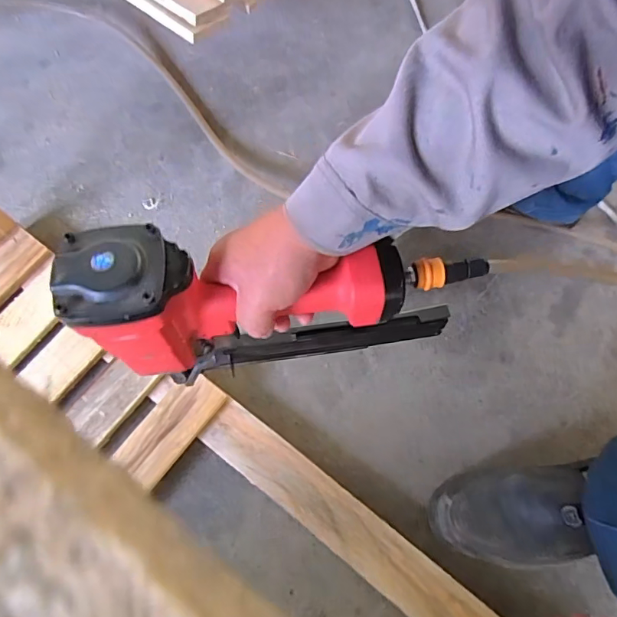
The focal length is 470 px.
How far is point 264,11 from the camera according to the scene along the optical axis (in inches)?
30.86

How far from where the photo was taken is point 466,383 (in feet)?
2.002

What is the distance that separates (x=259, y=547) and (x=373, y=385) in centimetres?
24.0

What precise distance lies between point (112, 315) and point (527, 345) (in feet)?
1.743

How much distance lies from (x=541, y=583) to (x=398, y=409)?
0.816 feet

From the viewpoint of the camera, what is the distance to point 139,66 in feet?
2.480

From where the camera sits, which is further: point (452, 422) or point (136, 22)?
point (136, 22)

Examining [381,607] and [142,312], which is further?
[381,607]

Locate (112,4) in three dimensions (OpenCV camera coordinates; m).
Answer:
(-0.321, -0.497, 0.776)

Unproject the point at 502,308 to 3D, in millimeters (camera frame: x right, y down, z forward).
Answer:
(265, 1, 646)

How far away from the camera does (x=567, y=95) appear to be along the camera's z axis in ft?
0.884

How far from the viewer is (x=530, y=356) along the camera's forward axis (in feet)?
2.068

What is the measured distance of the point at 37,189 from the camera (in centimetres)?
70.4

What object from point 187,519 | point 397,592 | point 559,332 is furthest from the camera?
point 559,332

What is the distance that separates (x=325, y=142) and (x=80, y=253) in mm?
508

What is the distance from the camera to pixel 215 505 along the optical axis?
0.569 meters

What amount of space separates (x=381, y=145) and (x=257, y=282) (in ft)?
0.427

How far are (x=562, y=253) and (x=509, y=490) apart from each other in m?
0.334

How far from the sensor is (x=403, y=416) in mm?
599

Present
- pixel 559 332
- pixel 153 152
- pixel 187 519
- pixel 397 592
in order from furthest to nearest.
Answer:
pixel 153 152 → pixel 559 332 → pixel 187 519 → pixel 397 592

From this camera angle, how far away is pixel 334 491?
558 mm

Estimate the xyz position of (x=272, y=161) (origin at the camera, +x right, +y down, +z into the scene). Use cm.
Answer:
(-5.6, -22.5, 72.8)
